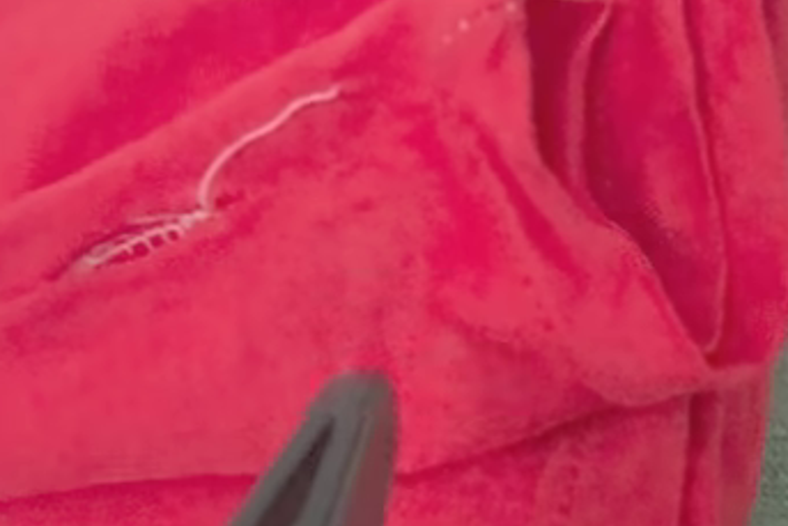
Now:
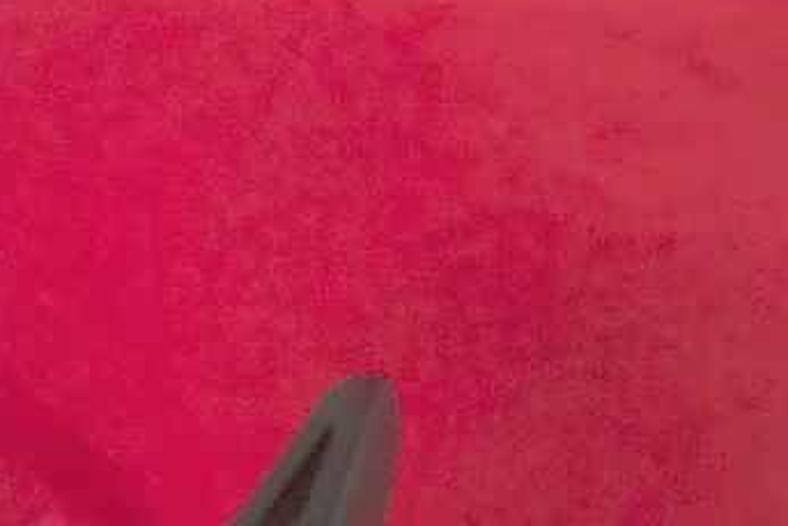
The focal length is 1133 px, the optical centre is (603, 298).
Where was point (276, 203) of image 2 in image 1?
hidden
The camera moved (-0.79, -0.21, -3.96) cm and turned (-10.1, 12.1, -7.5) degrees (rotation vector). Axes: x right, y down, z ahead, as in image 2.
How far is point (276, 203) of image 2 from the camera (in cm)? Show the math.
Match in image 1: hidden, so can't triangulate
Depth ≈ 14.8 cm
